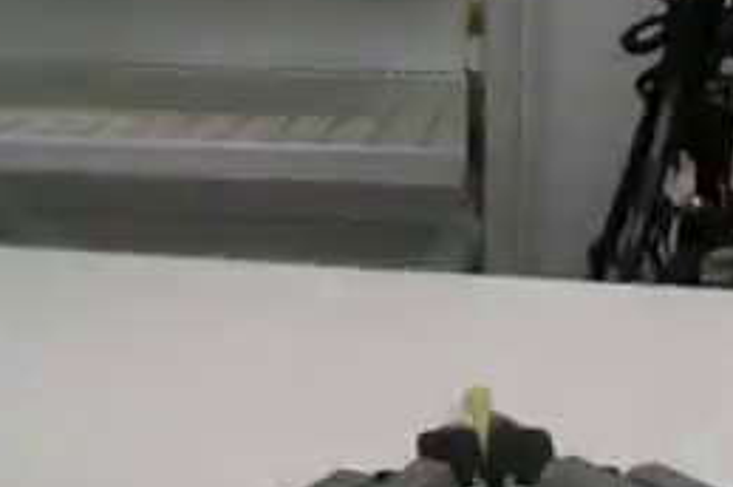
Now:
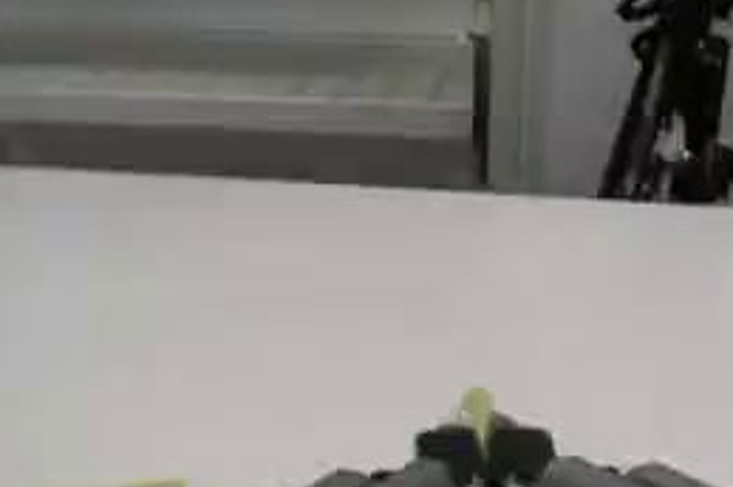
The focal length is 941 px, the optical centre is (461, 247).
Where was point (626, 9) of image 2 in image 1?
[630, 41]
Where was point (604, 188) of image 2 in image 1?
[608, 233]
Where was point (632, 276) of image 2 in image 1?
[649, 382]
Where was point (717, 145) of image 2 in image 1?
[729, 189]
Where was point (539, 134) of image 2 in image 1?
[538, 176]
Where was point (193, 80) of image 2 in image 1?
[171, 123]
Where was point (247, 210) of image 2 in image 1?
[207, 296]
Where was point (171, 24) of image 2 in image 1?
[152, 59]
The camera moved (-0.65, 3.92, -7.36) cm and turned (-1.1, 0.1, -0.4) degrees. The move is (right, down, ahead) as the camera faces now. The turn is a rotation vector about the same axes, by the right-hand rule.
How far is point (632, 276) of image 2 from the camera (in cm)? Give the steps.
Same point in image 1: (649, 382)
Lens distortion: small
Without the rotation = (649, 382) rotated by (1.1, -0.1, 0.4) degrees = (646, 365)
Disparity in y = 365 - 276 = 89 px
Pixels from centre = 365 - 247 = 118 px
Depth = (focal length · move down - pixels from centre · move ahead) / disparity = (941 · 3.92 - 118 · (-7.36)) / 89 = (3688.72 - (-868.48)) / 89 = 4557.2 / 89 = 51.2 cm
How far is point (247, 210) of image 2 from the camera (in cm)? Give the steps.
Same point in image 1: (207, 296)
Lens distortion: small
Without the rotation = (207, 296) rotated by (1.1, -0.1, 0.4) degrees = (205, 276)
Disparity in y = 276 - 210 = 66 px
Pixels from centre = 276 - 247 = 29 px
Depth = (focal length · move down - pixels from centre · move ahead) / disparity = (941 · 3.92 - 29 · (-7.36)) / 66 = (3688.72 - (-213.44)) / 66 = 3902.16 / 66 = 59.1 cm
